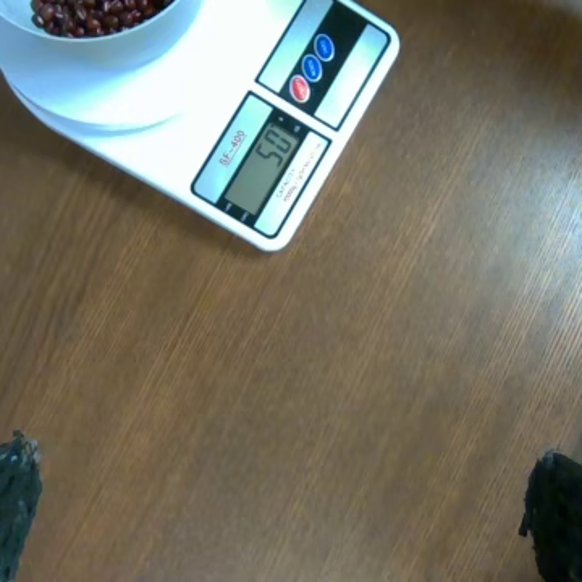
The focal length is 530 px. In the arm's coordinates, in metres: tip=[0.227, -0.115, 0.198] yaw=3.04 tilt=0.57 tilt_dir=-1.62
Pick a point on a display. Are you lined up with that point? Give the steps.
Display: pixel (267, 160)
Spot straight below the gripper: (300, 391)
Offset right in the image ≈ -0.019 m
Offset up in the image ≈ 0.130 m
Image right, in the arm's axes = (cos(yaw), sin(yaw)) = (cos(3.04), sin(3.04)) = (-0.995, 0.101)
Image up, in the arm's axes = (-sin(yaw), cos(yaw)) = (-0.101, -0.995)
Move = offset right × image right + offset up × image up = -0.019 × (-0.995, 0.101) + 0.130 × (-0.101, -0.995) = (0.006, -0.131) m
Goal = tip + move = (0.227, -0.115) + (0.006, -0.131) = (0.233, -0.246) m
Distance to move = √(0.006² + (-0.131)²) = 0.131 m
Lined up (within 0.02 m)? 0.131 ≥ 0.02, so no
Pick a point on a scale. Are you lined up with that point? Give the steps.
Scale: pixel (223, 122)
Spot straight below the gripper: (300, 391)
Offset right in the image ≈ -0.044 m
Offset up in the image ≈ 0.150 m
Image right, in the arm's axes = (cos(yaw), sin(yaw)) = (cos(3.04), sin(3.04)) = (-0.995, 0.101)
Image up, in the arm's axes = (-sin(yaw), cos(yaw)) = (-0.101, -0.995)
Move = offset right × image right + offset up × image up = -0.044 × (-0.995, 0.101) + 0.150 × (-0.101, -0.995) = (0.029, -0.154) m
Goal = tip + move = (0.227, -0.115) + (0.029, -0.154) = (0.256, -0.269) m
Distance to move = √(0.029² + (-0.154)²) = 0.157 m
Lined up (within 0.02 m)? 0.157 ≥ 0.02, so no
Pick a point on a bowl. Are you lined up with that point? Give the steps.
Bowl: pixel (126, 49)
Spot straight below the gripper: (300, 391)
Offset right in the image ≈ -0.084 m
Offset up in the image ≈ 0.165 m
Image right, in the arm's axes = (cos(yaw), sin(yaw)) = (cos(3.04), sin(3.04)) = (-0.995, 0.101)
Image up, in the arm's axes = (-sin(yaw), cos(yaw)) = (-0.101, -0.995)
Move = offset right × image right + offset up × image up = -0.084 × (-0.995, 0.101) + 0.165 × (-0.101, -0.995) = (0.067, -0.173) m
Goal = tip + move = (0.227, -0.115) + (0.067, -0.173) = (0.294, -0.288) m
Distance to move = √(0.067² + (-0.173)²) = 0.186 m
Lined up (within 0.02 m)? 0.186 ≥ 0.02, so no
